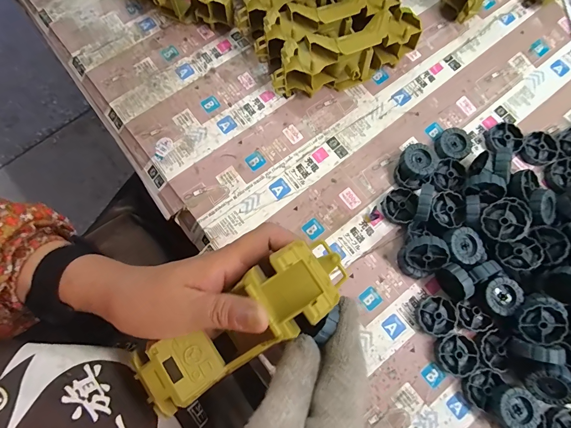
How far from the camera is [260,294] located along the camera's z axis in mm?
212

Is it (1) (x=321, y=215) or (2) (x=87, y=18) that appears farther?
(2) (x=87, y=18)

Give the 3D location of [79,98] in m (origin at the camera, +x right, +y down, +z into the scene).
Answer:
(-0.797, -0.448, 1.242)

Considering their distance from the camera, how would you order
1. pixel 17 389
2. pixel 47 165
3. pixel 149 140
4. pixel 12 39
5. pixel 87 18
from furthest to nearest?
pixel 12 39 → pixel 47 165 → pixel 87 18 → pixel 149 140 → pixel 17 389

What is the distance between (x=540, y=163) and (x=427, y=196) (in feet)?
0.534

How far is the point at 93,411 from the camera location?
22.5 centimetres

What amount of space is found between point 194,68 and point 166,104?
0.061m

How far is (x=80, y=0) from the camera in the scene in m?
0.448

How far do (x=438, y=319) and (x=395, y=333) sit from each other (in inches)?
1.79

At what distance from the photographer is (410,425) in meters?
0.315

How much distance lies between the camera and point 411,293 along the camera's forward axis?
34.4cm

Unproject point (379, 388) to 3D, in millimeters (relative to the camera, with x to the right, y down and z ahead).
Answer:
(94, 175, 322)

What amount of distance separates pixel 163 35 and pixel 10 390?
417mm

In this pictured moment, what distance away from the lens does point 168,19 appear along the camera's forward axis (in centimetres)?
43.5

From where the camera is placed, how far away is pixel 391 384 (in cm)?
32.3

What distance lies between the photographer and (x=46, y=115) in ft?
4.076

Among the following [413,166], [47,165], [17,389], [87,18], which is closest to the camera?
[17,389]

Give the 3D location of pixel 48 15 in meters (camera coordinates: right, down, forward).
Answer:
(-0.325, -0.273, 0.441)

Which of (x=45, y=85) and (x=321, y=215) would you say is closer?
(x=321, y=215)

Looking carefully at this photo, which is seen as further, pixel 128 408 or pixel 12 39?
pixel 12 39

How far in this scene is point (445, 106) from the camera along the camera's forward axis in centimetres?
39.5

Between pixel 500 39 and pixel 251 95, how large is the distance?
13.01 inches
